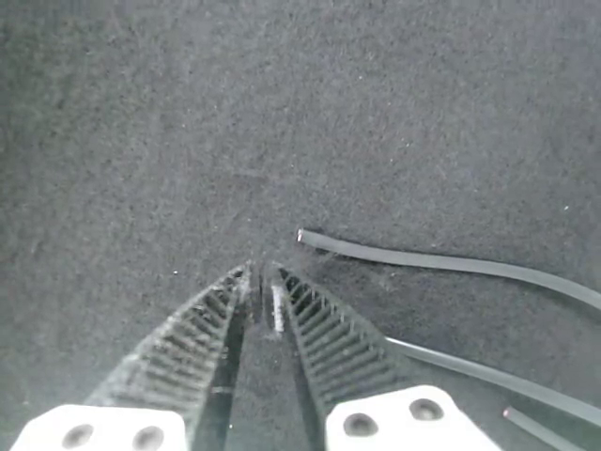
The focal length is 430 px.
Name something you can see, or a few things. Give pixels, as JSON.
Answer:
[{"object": "black cord", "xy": [423, 260]}]

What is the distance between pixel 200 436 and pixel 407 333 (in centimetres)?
9.4

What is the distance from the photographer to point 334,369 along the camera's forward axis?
89 mm

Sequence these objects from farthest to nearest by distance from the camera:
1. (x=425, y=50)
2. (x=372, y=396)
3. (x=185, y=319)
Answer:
(x=425, y=50), (x=185, y=319), (x=372, y=396)

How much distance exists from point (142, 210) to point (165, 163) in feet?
0.060

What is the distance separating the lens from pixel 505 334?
0.499ft

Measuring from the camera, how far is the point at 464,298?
151 mm

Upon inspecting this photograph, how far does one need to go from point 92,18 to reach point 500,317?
0.173 metres

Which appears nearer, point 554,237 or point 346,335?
point 346,335

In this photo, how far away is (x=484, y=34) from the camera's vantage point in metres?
0.144

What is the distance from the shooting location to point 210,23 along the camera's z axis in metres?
0.142

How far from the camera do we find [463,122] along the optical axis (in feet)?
0.480

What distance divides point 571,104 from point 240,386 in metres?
0.151

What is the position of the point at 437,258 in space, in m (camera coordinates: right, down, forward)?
(0.050, 0.014, 0.150)

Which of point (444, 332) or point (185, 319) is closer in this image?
point (185, 319)

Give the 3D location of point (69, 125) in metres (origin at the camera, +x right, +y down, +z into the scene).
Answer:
(-0.076, -0.032, 0.145)

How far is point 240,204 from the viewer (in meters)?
0.147

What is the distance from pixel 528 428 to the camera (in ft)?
0.507
